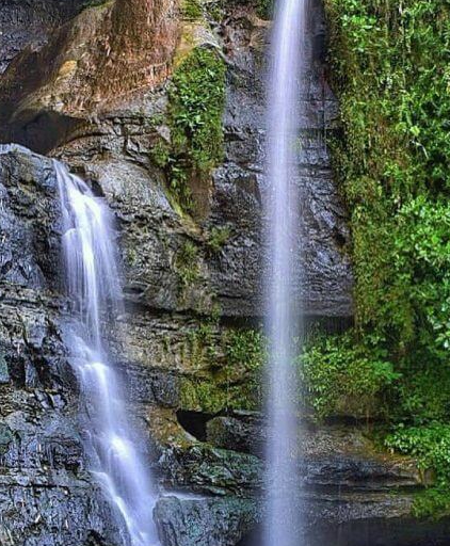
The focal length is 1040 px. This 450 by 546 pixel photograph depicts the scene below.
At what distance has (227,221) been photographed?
16.8 meters

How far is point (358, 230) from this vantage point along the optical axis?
54.0 feet

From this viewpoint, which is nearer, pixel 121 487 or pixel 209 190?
pixel 121 487

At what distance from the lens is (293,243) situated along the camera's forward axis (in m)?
16.6

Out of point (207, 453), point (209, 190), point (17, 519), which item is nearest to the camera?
point (17, 519)

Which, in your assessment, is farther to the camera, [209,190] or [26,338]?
[209,190]

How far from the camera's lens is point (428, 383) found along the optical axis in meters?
15.6

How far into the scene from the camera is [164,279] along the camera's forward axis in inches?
619

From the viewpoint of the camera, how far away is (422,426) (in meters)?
15.3

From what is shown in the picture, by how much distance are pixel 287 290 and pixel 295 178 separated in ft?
6.58

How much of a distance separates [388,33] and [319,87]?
151 cm

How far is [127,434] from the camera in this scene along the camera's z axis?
1405cm

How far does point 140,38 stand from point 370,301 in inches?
253

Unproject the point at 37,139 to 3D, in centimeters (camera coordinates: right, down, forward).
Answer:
(-329, -236, 1827)

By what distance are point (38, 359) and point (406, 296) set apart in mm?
5550

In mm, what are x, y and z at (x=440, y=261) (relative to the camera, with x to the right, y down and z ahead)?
(3172, -167, 15430)

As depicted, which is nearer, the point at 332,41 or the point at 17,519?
the point at 17,519

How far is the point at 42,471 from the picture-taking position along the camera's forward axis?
12655 millimetres

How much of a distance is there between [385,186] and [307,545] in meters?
5.74

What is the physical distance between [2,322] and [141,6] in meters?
7.67

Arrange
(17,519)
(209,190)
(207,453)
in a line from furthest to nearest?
(209,190) → (207,453) → (17,519)

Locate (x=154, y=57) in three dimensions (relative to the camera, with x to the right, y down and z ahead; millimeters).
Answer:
(-1234, -3757, 18071)

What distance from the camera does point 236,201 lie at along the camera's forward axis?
16910mm
